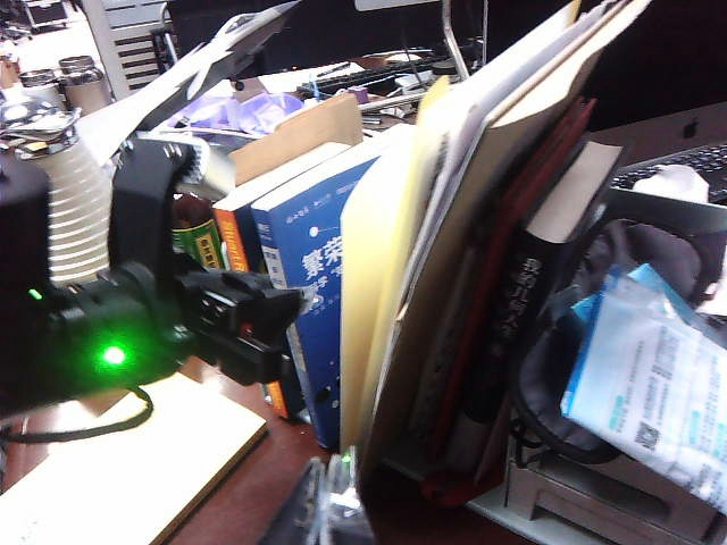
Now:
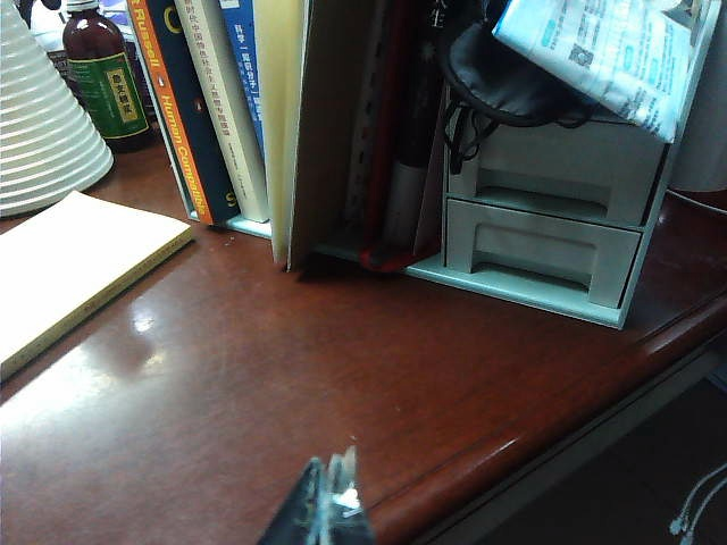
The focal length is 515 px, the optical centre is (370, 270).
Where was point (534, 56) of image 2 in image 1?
[601, 436]
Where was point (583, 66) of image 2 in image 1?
[648, 448]
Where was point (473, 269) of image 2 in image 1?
[534, 516]
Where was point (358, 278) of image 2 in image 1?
[420, 507]
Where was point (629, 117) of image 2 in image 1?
[692, 492]
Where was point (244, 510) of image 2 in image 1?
out of view
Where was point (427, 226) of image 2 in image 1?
[489, 464]
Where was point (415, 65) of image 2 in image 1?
[484, 355]
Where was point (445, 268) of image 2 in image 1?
[506, 509]
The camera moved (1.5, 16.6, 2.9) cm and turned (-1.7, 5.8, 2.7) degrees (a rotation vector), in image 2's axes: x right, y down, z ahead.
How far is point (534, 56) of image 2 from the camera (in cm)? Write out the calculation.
In image 1: (601, 436)
Lens distortion: small
Without the rotation = (601, 436) rotated by (1.7, -5.8, -2.7) degrees = (546, 404)
Shift in y = 404 − 56 = 348 px
Pixels from centre = 404 − 270 = 134 px
Depth = (focal length × move down − pixels from centre × move ahead) / shift = (515 × 16.6 − 134 × 2.9) / 348 = (8549 − 388.6) / 348 = 8160.4 / 348 = 23.4 cm
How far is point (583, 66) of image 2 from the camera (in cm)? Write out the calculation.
In image 1: (648, 448)
Lens distortion: small
Without the rotation = (648, 448) rotated by (1.7, -5.8, -2.7) degrees = (589, 412)
Shift in y = 412 − 66 = 346 px
Pixels from centre = 412 − 270 = 142 px
Depth = (focal length × move down − pixels from centre × move ahead) / shift = (515 × 16.6 − 142 × 2.9) / 346 = (8549 − 411.8) / 346 = 8137.2 / 346 = 23.5 cm
